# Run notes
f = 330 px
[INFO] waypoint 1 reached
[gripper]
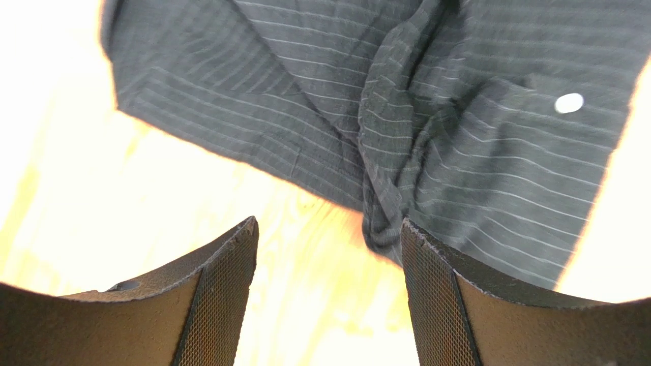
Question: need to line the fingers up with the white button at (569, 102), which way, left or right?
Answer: Compared with the jaws, the white button at (569, 102) is off to the right.

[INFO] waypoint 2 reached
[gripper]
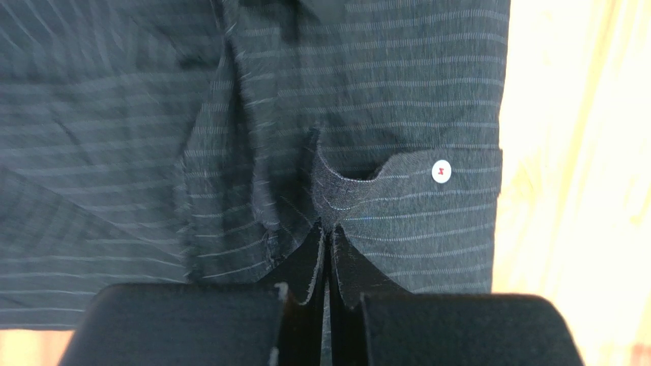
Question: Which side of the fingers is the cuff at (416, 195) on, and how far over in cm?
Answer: With respect to the gripper tips, the lateral displacement of the cuff at (416, 195) is 5.0 centimetres right.

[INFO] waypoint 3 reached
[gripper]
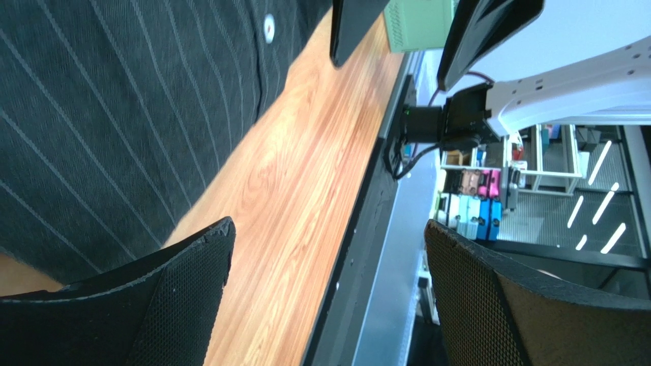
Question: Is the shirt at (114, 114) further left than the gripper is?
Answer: yes

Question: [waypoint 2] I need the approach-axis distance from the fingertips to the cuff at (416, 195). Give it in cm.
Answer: For the fingertips to be even with the cuff at (416, 195), the arm must advance 3.8 centimetres.

